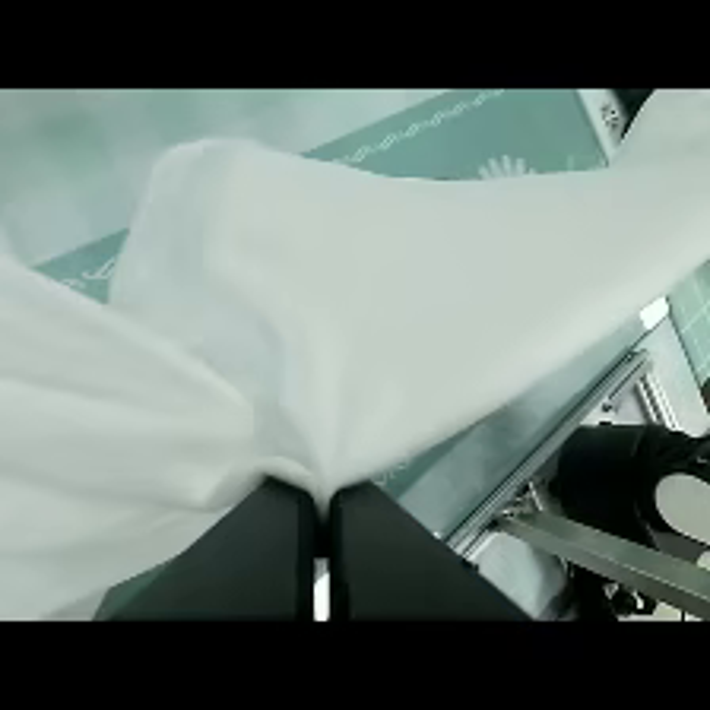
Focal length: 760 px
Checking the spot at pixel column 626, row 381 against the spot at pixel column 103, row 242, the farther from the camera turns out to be the spot at pixel column 626, row 381.
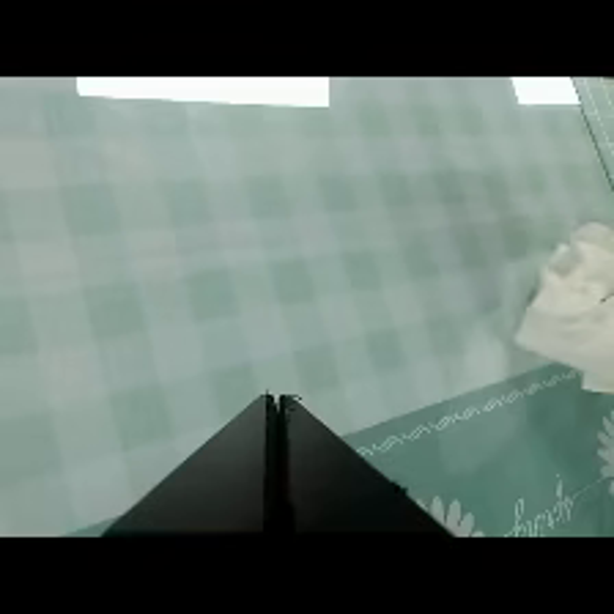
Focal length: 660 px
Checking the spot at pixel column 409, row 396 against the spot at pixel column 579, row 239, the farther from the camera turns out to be the spot at pixel column 579, row 239.
